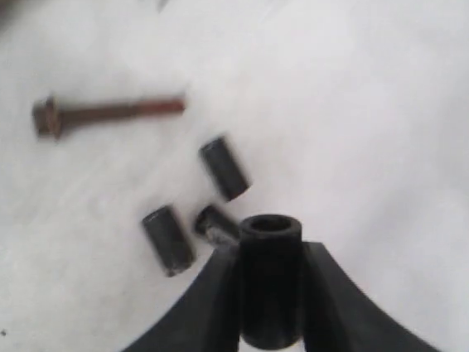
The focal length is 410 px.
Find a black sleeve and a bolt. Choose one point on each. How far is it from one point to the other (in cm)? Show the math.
Black sleeve: pixel (271, 296), depth ≈ 10.1 cm
Bolt: pixel (107, 113), depth ≈ 17.0 cm
Offset across the image ≈ 8.5 cm
Depth offset = 17.0 − 10.1 = 6.9 cm
Total distance = √(offset across the image² + depth offset²) = √(8.5² + 6.9²) = 10.9 cm
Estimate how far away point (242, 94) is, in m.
0.194
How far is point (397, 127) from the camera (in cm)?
23.6
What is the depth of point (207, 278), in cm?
9.3
